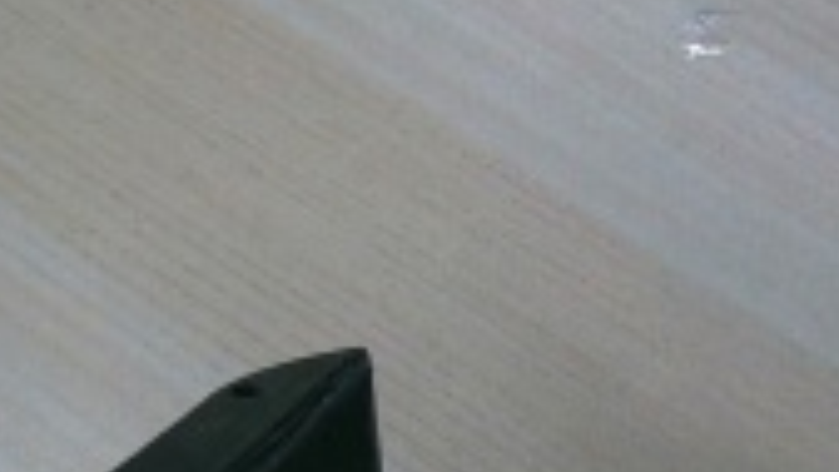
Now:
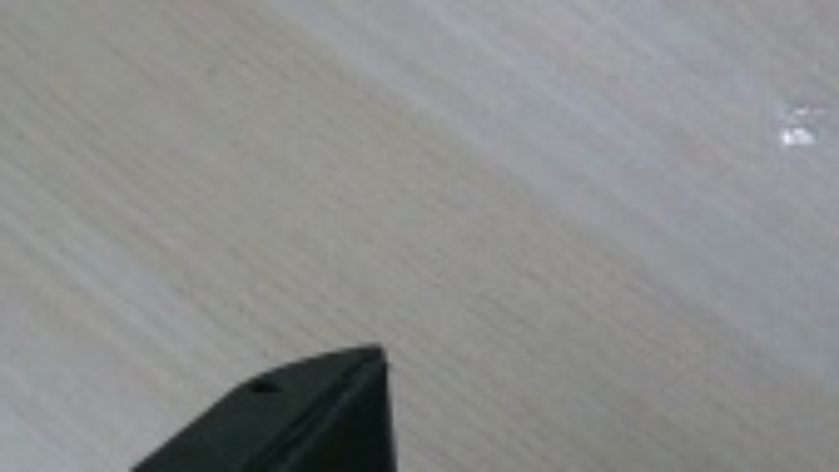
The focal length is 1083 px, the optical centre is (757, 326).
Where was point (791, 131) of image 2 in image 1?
[699, 42]
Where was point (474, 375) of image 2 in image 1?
[370, 310]
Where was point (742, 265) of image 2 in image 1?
[650, 183]
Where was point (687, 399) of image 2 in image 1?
[595, 325]
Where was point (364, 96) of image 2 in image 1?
[249, 26]
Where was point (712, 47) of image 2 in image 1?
out of view
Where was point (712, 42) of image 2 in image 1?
out of view
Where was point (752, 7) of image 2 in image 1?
out of view
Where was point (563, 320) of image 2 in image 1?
[463, 248]
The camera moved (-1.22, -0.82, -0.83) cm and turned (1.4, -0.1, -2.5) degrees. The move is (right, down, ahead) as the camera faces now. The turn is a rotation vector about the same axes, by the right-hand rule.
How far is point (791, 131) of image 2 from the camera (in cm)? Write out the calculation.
Same point in image 1: (699, 42)
Lens distortion: small
Without the rotation = (699, 42) rotated by (-1.4, 0.1, 2.5) degrees = (713, 68)
Shift in x = 713 - 791 = -78 px
Pixels from centre = 713 - 757 = -44 px
Depth = (focal length * move right - pixels from centre * move ahead) / shift = (1083 * (-1.22) - (-44) * (-0.83)) / (-78) = (-1321.26 - 36.52) / (-78) = -1357.78 / (-78) = 17.4 cm
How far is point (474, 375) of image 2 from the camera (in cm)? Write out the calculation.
Same point in image 1: (370, 310)
Lens distortion: small
Without the rotation = (370, 310) rotated by (-1.4, 0.1, 2.5) degrees = (373, 320)
Shift in x = 373 - 474 = -101 px
Pixels from centre = 373 - 757 = -384 px
Depth = (focal length * move right - pixels from centre * move ahead) / shift = (1083 * (-1.22) - (-384) * (-0.83)) / (-101) = (-1321.26 - 318.72) / (-101) = -1639.98 / (-101) = 16.2 cm
